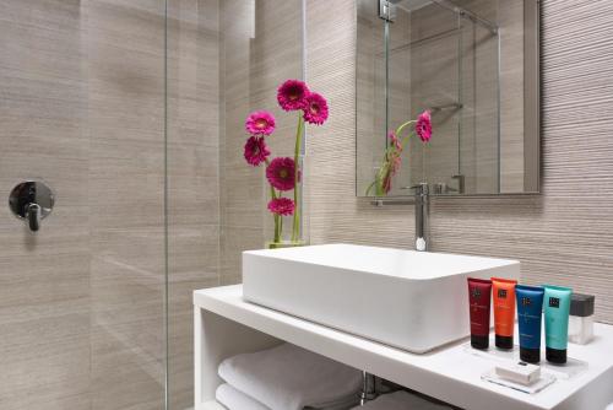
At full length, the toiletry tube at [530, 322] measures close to 13.7 centimetres.
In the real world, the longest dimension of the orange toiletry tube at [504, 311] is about 13.0 centimetres.
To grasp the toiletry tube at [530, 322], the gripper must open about 4.2 centimetres.
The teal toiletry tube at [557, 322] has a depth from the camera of 105.9 centimetres.
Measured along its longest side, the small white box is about 7.2 centimetres.
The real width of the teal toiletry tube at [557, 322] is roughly 4.2 centimetres.
